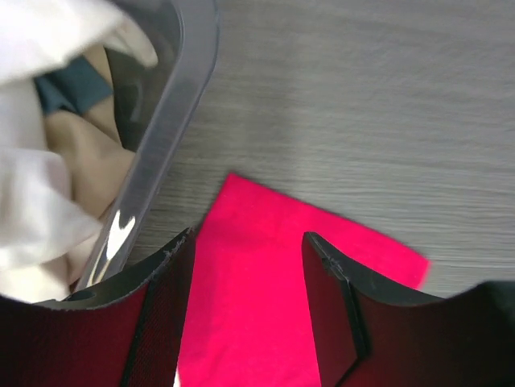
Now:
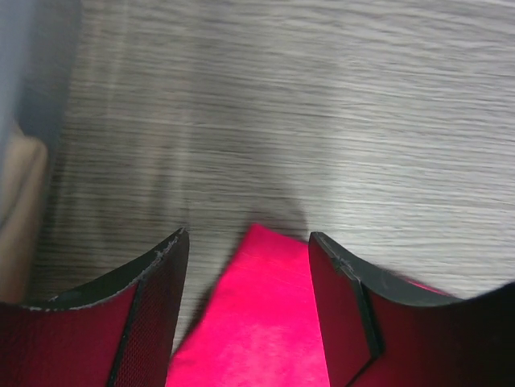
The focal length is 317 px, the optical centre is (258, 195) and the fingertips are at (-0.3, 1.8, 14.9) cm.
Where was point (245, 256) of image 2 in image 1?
[227, 201]
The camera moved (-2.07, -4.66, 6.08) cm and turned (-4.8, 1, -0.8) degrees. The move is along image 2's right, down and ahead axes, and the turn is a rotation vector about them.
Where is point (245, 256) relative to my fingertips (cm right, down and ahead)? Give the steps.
In image 1: (227, 201)
Lens distortion: small
With the camera's turn undone = (227, 201) rotated by (4.8, -1, 0.8) degrees = (221, 174)
Parallax in y = 174 − 256 = -82 px
Pixels from centre = 174 − 195 = -21 px
Depth = (focal length × move down − pixels from centre × move ahead) / parallax = (317 × (-4.66) − (-21) × 6.08) / (-82) = (-1477.22 − (-127.68)) / (-82) = -1349.54 / (-82) = 16.5 cm
Right of the camera = (x − centre x) × depth / focal length = (245 − 258) × 16.5 / 317 = -0.7 cm
Down from the camera = (y − centre y) × depth / focal length = (256 − 195) × 16.5 / 317 = 3.2 cm
Offset = (right, down, depth) − fingertips = (-0.7, 3.2, 16.5) − (-0.3, 1.8, 14.9) = (-0.4, 1.4, 1.6) cm
Between the fingers? no
